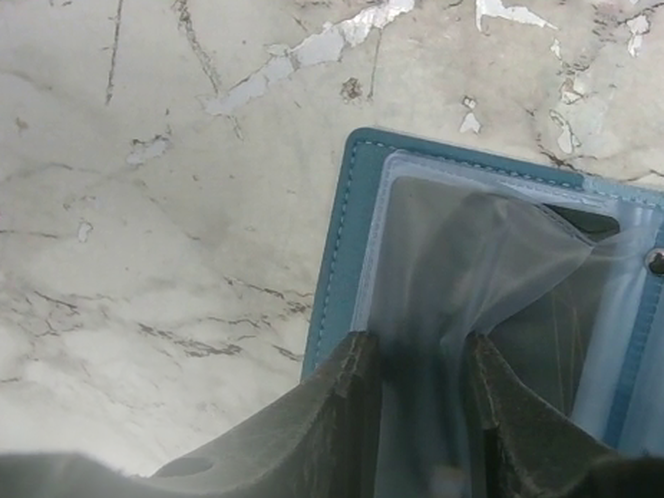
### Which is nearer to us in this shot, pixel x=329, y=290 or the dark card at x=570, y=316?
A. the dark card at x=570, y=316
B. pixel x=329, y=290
A

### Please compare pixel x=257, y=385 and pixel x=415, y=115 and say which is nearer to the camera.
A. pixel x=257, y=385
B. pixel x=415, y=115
B

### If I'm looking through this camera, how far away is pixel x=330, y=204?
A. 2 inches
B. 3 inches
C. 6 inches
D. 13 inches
C

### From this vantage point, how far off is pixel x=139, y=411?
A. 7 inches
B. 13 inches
A

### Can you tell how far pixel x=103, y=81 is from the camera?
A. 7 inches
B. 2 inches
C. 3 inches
A

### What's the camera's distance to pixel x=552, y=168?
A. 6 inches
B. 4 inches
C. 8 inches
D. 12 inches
A

